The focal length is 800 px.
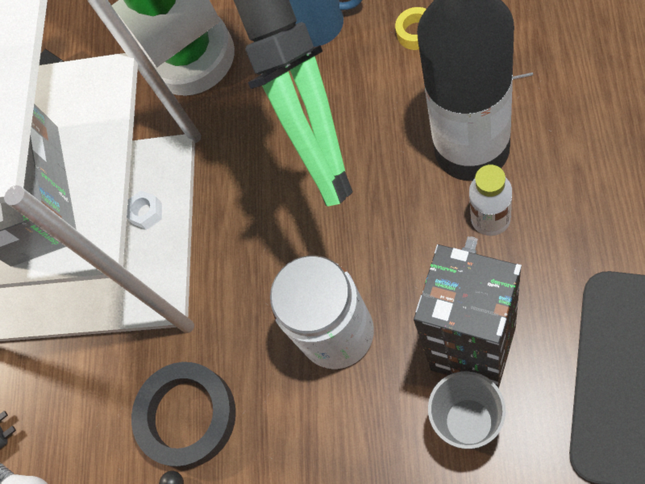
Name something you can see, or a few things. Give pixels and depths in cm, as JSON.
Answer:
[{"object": "bottle", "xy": [490, 201], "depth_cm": 83.1}, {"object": "cup", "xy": [467, 410], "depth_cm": 83.8}, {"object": "jar", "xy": [322, 311], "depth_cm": 75.8}, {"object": "box", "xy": [468, 313], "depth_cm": 67.2}]

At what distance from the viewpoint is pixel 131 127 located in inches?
32.77

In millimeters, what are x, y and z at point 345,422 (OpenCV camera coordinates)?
(25, 193, 862)

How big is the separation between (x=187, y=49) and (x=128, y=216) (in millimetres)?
223

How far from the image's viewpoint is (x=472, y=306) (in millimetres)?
674

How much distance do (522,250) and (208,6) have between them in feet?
1.53

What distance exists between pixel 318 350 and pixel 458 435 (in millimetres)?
173

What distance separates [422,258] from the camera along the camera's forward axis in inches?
35.91

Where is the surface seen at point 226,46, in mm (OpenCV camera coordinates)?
(-123, -252, 1036)

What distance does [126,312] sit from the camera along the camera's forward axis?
0.95m

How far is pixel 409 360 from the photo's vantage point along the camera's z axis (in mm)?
873

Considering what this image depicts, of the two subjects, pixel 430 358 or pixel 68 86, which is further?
pixel 68 86

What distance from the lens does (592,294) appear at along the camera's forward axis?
0.85m

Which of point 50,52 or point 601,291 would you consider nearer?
point 601,291

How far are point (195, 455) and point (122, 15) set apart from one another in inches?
20.14

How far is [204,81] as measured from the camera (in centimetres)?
103.5

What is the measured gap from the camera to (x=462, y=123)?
813 mm

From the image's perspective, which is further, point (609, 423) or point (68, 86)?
point (68, 86)
